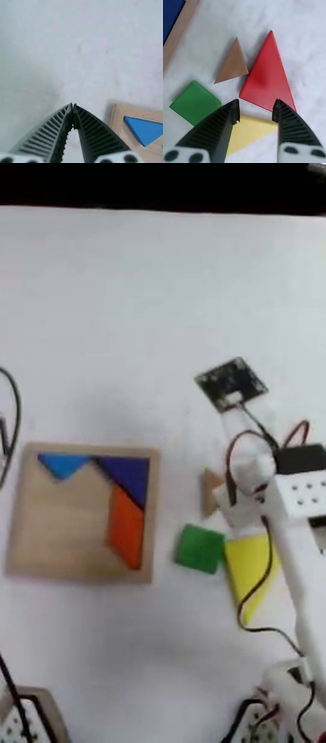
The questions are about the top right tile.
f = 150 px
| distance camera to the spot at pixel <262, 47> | 13.3 cm. |
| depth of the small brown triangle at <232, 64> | 13.6 cm. |
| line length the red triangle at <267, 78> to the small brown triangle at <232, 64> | 3.4 cm. |
